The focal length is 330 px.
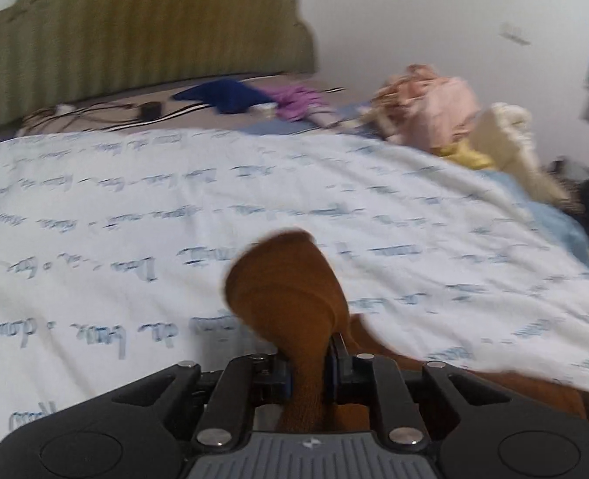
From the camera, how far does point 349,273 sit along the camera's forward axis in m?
0.265

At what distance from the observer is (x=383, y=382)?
80 mm

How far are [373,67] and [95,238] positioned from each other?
1.955 meters

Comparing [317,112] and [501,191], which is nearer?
[501,191]

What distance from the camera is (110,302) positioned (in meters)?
0.194

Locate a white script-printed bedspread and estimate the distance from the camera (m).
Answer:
[96,216], 0.260 m

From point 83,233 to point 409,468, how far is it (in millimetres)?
283

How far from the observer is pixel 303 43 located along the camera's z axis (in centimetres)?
163.9

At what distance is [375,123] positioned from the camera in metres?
0.923

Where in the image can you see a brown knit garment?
[288,286]

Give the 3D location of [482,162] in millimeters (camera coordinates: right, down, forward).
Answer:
(375, -161, 568)

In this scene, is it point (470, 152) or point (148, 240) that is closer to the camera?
point (148, 240)

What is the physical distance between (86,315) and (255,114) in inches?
28.44

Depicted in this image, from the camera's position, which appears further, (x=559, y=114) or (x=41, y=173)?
(x=559, y=114)

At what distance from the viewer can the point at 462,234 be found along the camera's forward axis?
0.372 metres

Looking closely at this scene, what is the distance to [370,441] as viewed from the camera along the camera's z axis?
5.5 centimetres

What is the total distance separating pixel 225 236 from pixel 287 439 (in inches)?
8.98

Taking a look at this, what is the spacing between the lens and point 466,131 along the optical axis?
2.396ft

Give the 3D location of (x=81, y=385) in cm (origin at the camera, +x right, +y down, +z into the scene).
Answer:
(-12.0, 7.8, 14.1)
